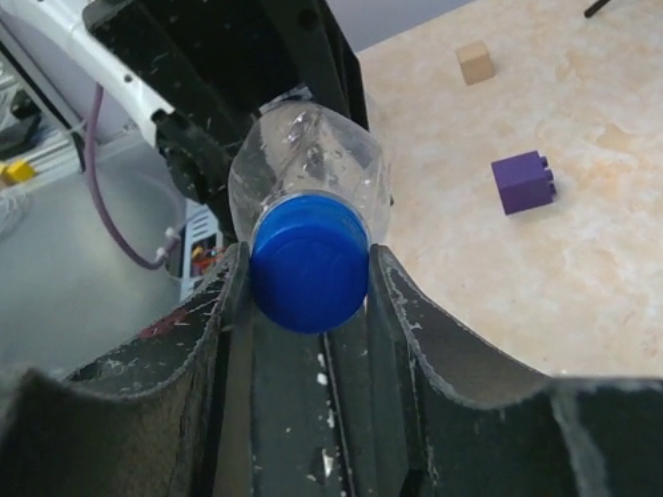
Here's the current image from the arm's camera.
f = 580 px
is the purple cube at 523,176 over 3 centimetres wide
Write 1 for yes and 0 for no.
1
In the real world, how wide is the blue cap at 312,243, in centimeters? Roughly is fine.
3 centimetres
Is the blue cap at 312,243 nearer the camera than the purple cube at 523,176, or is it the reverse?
The blue cap
